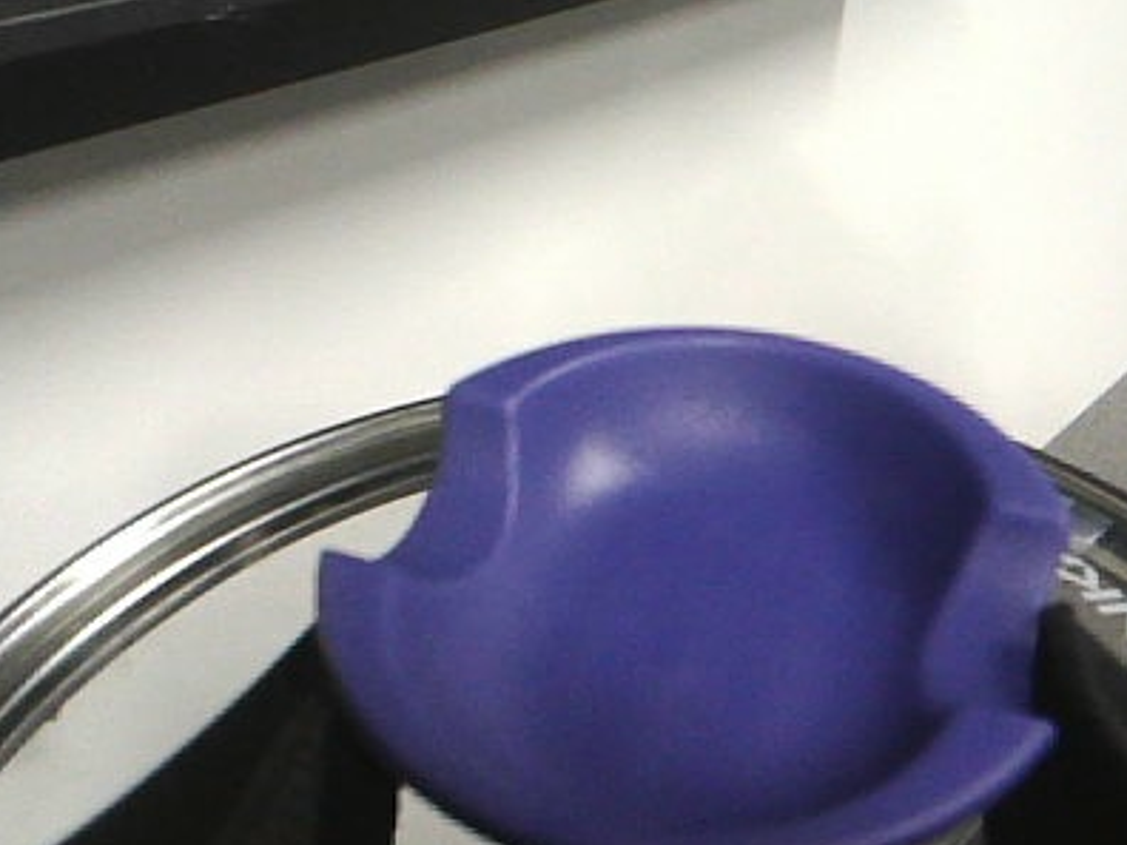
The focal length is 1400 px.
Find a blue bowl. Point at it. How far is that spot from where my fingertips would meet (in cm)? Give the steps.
Where the fingertips would meet: pixel (702, 703), depth ≈ 11.6 cm
Blue bowl: pixel (695, 630), depth ≈ 11.3 cm
Forward = object depth − fingertip depth = 11.3 − 11.6 = -0.3 cm
Right of the fingertips ≈ -0.1 cm
Down from the fingertips ≈ -0.7 cm
Straight-line distance = √(forward² + right² + down²) = √((-0.3)² + (-0.1)² + (-0.7)²) = 0.8 cm
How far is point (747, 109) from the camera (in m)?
0.472
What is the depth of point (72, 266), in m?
0.299
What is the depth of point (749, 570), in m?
0.118
